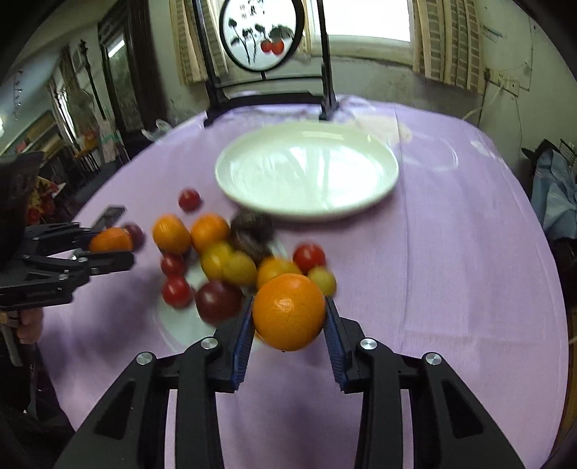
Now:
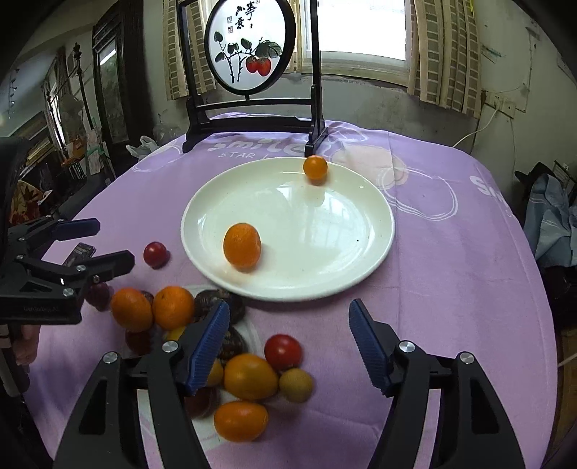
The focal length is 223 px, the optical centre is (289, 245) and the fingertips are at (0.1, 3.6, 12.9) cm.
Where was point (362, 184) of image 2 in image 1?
[370, 139]
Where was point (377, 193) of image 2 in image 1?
[383, 146]
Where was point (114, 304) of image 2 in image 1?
[154, 230]
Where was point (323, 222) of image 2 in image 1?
[338, 168]
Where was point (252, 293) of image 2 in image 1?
[280, 213]
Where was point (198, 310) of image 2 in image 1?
[232, 230]
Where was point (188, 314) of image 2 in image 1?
[224, 233]
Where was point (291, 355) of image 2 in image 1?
[316, 255]
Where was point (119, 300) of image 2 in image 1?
[161, 224]
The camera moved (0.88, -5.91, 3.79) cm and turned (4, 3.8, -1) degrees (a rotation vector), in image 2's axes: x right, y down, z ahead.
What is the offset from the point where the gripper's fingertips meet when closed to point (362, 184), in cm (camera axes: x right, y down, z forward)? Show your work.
In image 1: (370, 139)
Lens distortion: too large to triangulate
Estimated depth ≈ 29.8 cm
Right of the camera ≈ 10.5 cm
Down from the camera ≈ -8.8 cm
From the fingertips = (right, down, depth) − fingertips = (10.5, -8.8, 29.8) − (0.1, 3.6, 12.9) = (10.4, -12.4, 16.9) cm
If I closed now, would that point be between the fingertips? no
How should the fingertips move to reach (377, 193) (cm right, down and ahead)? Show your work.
In image 1: (383, 146)
Lens distortion: too large to triangulate
Estimated depth ≈ 27.7 cm
Right of the camera ≈ 11.8 cm
Down from the camera ≈ -7.0 cm
From the fingertips = (right, down, depth) − fingertips = (11.8, -7.0, 27.7) − (0.1, 3.6, 12.9) = (11.7, -10.6, 14.8) cm
If I closed now, would that point be between the fingertips? no
